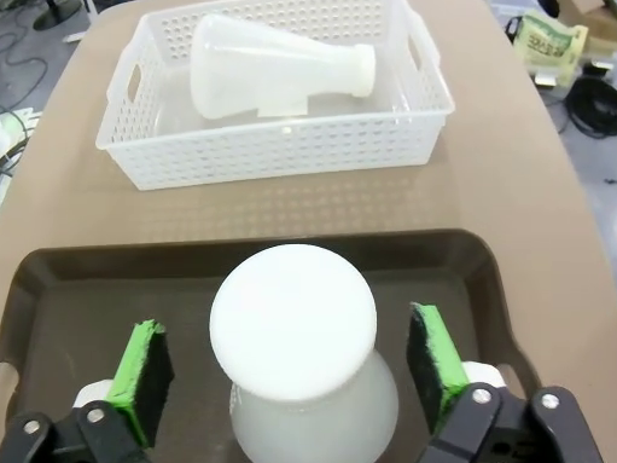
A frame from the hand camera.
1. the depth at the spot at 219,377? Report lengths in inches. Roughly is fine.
11 inches
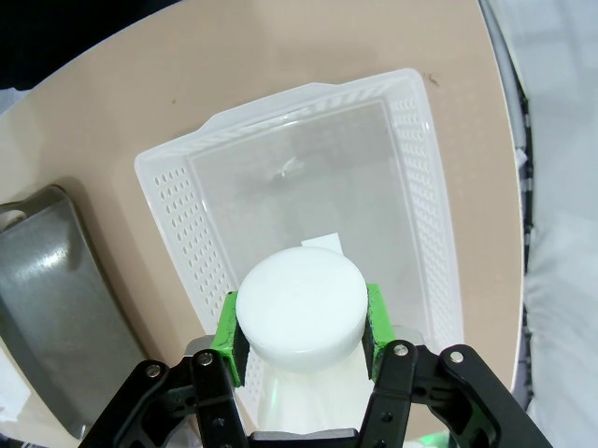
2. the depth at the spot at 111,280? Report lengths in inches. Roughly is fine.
13 inches
